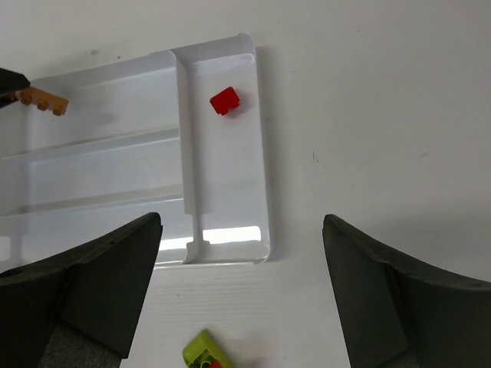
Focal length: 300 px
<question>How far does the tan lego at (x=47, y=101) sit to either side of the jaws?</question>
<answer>left: 23 cm</answer>
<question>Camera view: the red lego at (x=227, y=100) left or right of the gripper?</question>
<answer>left</answer>
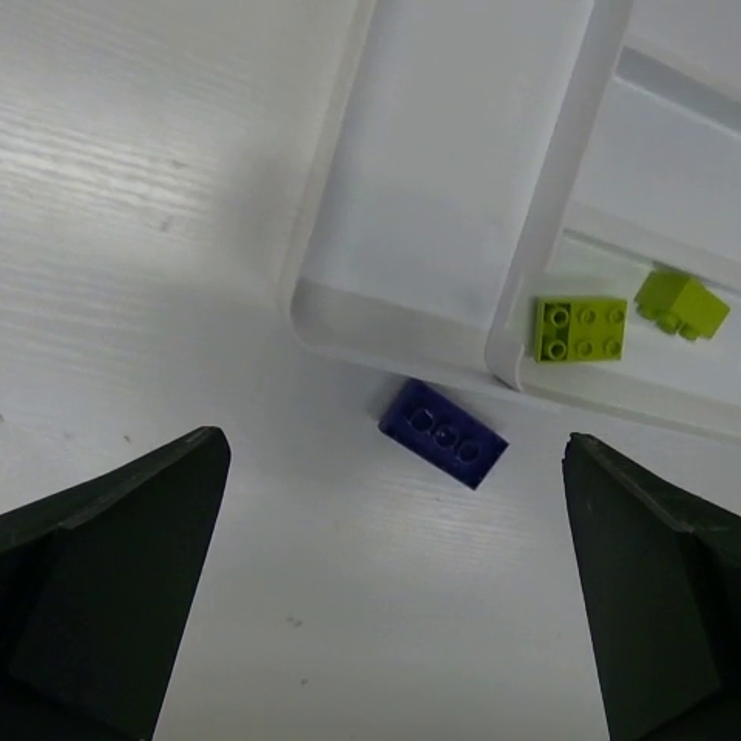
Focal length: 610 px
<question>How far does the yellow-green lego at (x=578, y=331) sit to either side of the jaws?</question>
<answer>right: 9 cm</answer>
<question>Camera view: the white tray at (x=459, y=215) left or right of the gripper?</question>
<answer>right</answer>
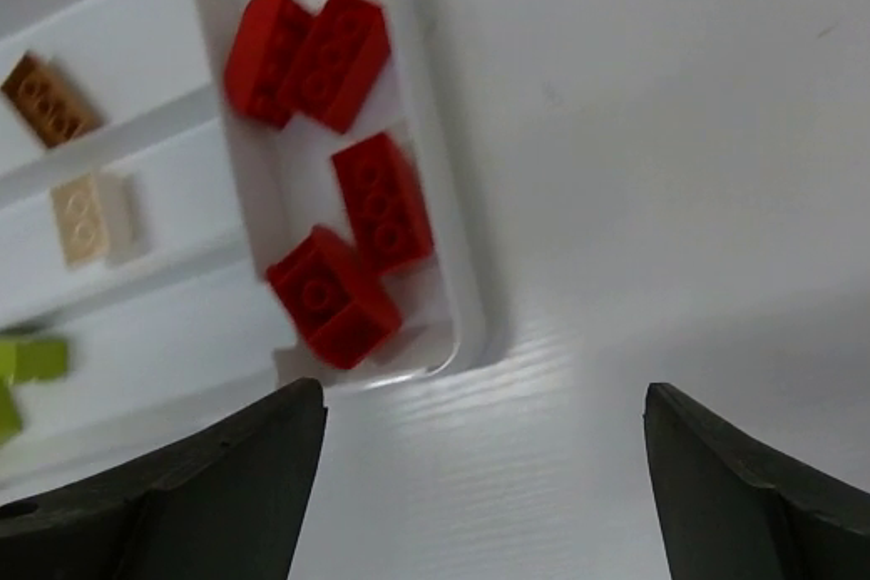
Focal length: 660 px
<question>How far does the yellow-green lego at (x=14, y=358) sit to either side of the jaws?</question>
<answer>left: 26 cm</answer>
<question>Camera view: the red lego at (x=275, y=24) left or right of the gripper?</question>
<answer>left</answer>
